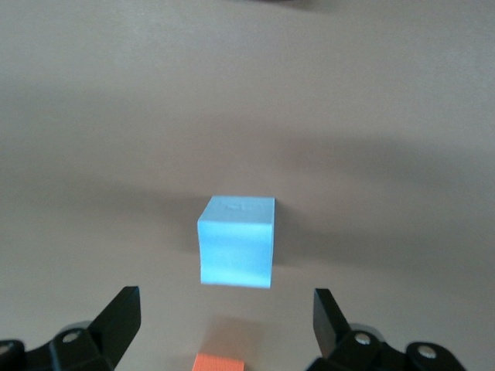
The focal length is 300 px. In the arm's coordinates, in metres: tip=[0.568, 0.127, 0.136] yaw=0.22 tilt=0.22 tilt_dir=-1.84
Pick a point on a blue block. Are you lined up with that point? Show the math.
Blue block: pixel (237, 242)
Spot straight below the gripper: (245, 230)
Error right in the picture ≈ -0.006 m
Error up in the picture ≈ -0.010 m
Picture right, in the arm's axes = (cos(yaw), sin(yaw)) = (cos(0.22), sin(0.22)) = (0.976, 0.218)
Picture up, in the arm's axes = (-sin(yaw), cos(yaw)) = (-0.218, 0.976)
Move = error right × picture right + error up × picture up = -0.006 × (0.976, 0.218) + (-0.010) × (-0.218, 0.976) = (-0.004, -0.011) m
New position = tip + move = (0.568, 0.127) + (-0.004, -0.011) = (0.564, 0.116) m
Length of the move = √((-0.004)² + (-0.011)²) = 0.012 m
Lined up (within 0.02 m)? 0.012 < 0.02, so yes
